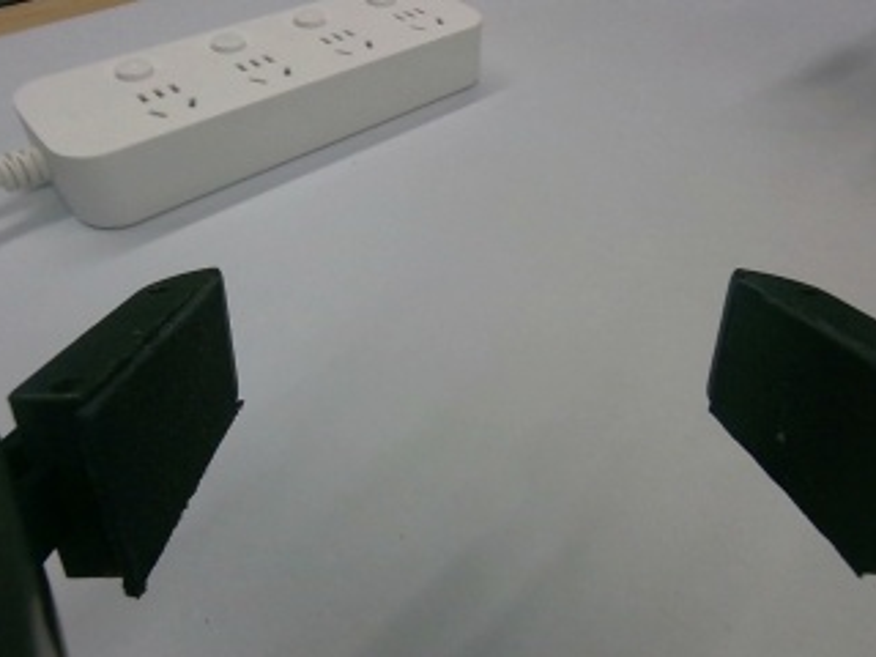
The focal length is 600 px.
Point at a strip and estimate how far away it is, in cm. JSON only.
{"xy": [250, 105], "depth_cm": 22.8}
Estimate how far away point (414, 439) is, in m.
0.168
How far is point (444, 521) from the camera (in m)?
0.152
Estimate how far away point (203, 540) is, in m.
0.147
